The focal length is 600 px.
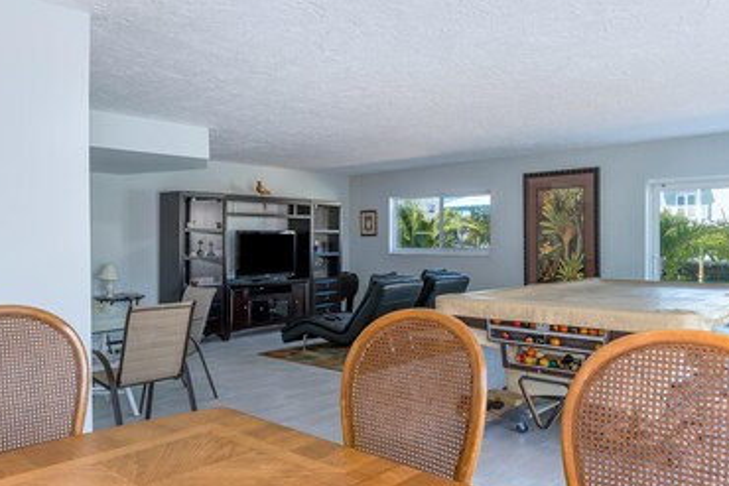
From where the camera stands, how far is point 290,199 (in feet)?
26.6

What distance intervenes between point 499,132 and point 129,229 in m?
4.21

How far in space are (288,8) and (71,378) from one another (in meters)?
1.83

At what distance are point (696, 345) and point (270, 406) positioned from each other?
3493 mm

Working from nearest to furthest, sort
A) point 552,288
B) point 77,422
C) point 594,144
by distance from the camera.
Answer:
point 77,422
point 552,288
point 594,144

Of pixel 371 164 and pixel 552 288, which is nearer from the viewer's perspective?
pixel 552 288

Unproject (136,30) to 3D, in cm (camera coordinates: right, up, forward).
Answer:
(-113, 105, 287)

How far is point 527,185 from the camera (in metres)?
7.54

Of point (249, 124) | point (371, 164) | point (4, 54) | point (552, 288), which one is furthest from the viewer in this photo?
point (371, 164)

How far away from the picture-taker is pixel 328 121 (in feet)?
16.8

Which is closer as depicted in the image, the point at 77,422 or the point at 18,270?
the point at 77,422

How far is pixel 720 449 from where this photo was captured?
109 cm

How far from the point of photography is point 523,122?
5.36 meters

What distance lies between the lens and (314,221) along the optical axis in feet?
28.0

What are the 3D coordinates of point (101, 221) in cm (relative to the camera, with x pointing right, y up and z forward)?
(-294, 24, 647)

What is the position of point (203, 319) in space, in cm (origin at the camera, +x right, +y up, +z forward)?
(-120, -57, 438)

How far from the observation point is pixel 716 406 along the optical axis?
1.12 metres

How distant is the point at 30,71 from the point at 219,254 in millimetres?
5135

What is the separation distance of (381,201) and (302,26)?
629 centimetres

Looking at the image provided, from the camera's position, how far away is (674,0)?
8.82ft

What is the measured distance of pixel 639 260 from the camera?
6628 millimetres

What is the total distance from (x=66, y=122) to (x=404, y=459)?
6.62 ft

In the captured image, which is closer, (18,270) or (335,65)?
(18,270)
